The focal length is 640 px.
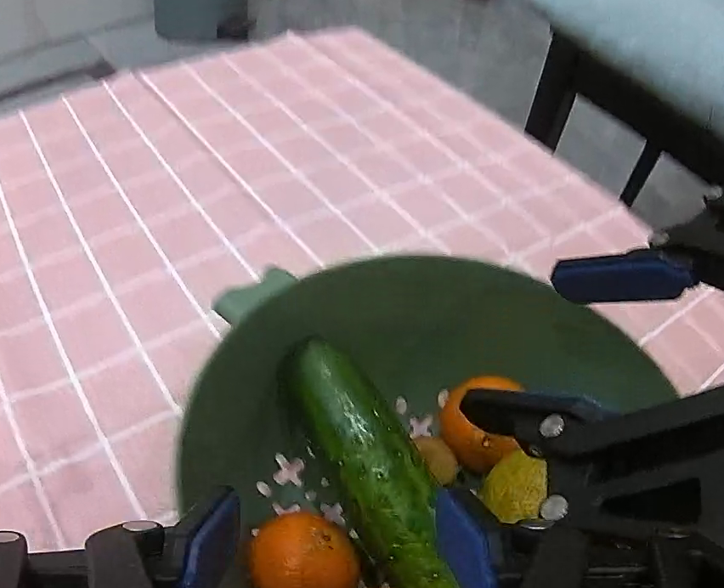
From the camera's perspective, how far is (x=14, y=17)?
1329 millimetres

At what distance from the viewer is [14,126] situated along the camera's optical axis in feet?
1.49

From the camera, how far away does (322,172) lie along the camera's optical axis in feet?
1.46

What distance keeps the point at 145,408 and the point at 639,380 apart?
22.9 centimetres

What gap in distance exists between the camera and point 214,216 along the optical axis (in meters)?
0.40

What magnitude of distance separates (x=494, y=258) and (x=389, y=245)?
2.70 inches

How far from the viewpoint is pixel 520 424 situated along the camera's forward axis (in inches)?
7.30

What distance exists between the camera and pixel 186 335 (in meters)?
0.33

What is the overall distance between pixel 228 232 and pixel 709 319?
330mm

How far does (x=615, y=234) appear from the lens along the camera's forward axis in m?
0.45

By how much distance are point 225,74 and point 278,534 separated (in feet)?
1.43

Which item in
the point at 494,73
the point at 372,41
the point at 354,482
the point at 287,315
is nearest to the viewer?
the point at 354,482

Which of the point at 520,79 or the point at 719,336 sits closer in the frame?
the point at 719,336

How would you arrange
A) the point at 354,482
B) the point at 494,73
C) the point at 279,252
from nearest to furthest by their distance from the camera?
the point at 354,482 < the point at 279,252 < the point at 494,73

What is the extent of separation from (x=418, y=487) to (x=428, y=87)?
430mm

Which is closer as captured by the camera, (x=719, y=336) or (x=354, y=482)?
(x=354, y=482)

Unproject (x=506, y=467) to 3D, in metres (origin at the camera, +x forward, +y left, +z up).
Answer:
(0.242, -0.058, -0.068)

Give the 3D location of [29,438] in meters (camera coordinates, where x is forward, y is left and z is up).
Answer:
(0.271, 0.161, -0.067)

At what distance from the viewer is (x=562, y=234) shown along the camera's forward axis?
0.43 meters

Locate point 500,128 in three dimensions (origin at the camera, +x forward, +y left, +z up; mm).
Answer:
(526, -120, 143)

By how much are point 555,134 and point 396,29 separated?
1137 millimetres

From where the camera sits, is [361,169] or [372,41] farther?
[372,41]

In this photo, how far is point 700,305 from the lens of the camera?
40.3cm
